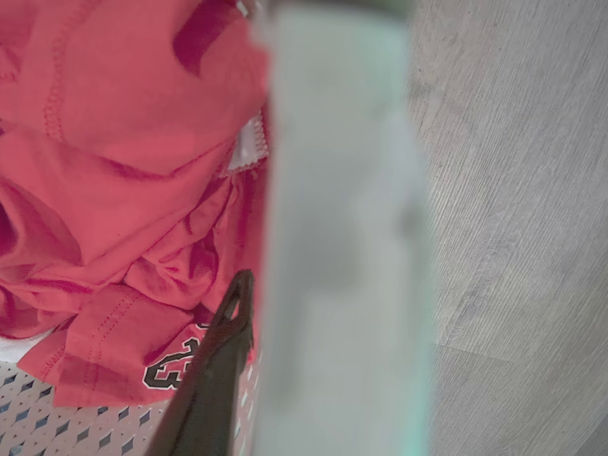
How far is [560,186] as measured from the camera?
16.57 inches

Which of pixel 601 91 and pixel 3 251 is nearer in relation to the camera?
pixel 3 251

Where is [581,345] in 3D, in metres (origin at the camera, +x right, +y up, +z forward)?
(0.376, -0.159, 0.457)

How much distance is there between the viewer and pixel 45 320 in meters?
0.209

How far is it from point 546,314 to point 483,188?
19.4 cm

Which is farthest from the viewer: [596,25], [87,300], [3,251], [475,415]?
[475,415]

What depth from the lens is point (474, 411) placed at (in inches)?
19.02

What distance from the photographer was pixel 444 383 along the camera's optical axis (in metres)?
0.465

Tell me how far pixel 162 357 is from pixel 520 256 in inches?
17.28

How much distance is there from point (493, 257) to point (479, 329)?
3.95 inches

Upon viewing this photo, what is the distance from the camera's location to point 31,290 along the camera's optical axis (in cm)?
19.5

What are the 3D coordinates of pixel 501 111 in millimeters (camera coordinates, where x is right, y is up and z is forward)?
(234, 139, 397)

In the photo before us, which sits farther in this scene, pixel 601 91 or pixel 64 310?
pixel 601 91

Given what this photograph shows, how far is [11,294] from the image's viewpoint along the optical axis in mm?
204

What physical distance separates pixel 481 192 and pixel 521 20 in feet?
0.651

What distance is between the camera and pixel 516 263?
17.02 inches

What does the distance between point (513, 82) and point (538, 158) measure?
0.097 meters

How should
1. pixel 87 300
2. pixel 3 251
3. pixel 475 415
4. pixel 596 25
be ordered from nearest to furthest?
pixel 3 251, pixel 87 300, pixel 596 25, pixel 475 415

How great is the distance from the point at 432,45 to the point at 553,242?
0.944ft

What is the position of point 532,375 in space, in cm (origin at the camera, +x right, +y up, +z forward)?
(32.0, -20.7, 47.0)

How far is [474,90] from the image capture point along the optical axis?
38.9cm

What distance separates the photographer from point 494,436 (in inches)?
19.56

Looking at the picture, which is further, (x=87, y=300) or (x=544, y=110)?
(x=544, y=110)
